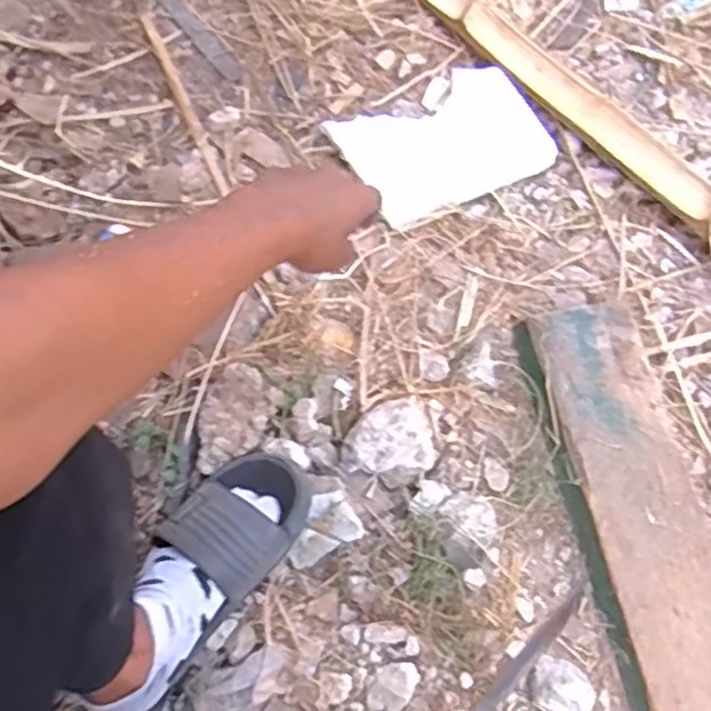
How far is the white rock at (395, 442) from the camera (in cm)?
69.9
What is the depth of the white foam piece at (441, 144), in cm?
87.8
